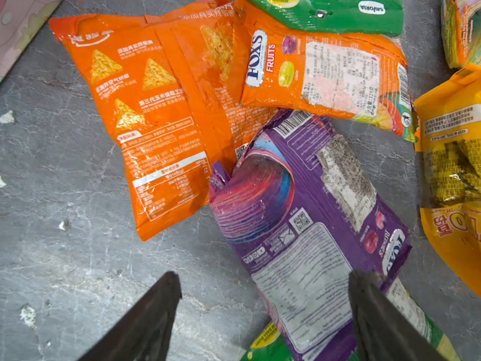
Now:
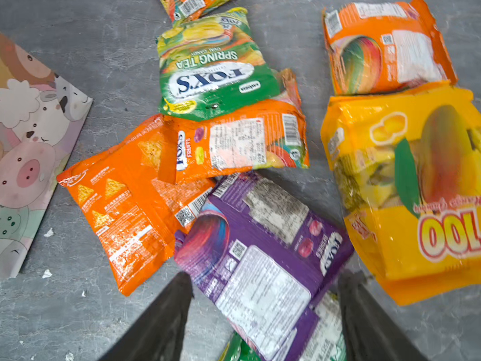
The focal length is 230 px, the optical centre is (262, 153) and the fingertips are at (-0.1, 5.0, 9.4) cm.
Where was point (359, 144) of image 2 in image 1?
out of view
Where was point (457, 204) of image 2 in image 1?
out of view
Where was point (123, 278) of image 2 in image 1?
[148, 215]
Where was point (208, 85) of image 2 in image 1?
out of view
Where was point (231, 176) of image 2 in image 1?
[306, 115]
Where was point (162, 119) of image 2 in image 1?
[233, 7]
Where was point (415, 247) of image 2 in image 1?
out of view
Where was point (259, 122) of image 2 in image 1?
[374, 60]
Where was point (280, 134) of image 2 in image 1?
[395, 88]
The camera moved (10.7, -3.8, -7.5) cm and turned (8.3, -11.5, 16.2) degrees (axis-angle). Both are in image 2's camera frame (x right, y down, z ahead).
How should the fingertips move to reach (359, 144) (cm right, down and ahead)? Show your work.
Same point in image 1: out of view, so can't triangulate
Estimated depth ≈ 20.4 cm
Right of the camera = (x − centre x) × depth / focal length = (359 − 262) × 20.4 / 230 = 8.6 cm
Down from the camera = (y − centre y) × depth / focal length = (144 − 153) × 20.4 / 230 = -0.8 cm
Offset = (right, down, depth) − fingertips = (8.6, -0.8, 20.4) − (-0.1, 5.0, 9.4) = (8.7, -5.8, 11.0) cm
Would the fingertips close on that exact spot? no
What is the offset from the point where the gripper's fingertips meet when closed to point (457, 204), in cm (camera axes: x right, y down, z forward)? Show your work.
Same point in image 1: out of view, so can't triangulate
Estimated depth ≈ 18.4 cm
Right of the camera ≈ 15.6 cm
Down from the camera ≈ 3.8 cm
Offset = (right, down, depth) − fingertips = (15.6, 3.8, 18.4) − (-0.1, 5.0, 9.4) = (15.7, -1.2, 9.0) cm
Would the fingertips close on that exact spot? no
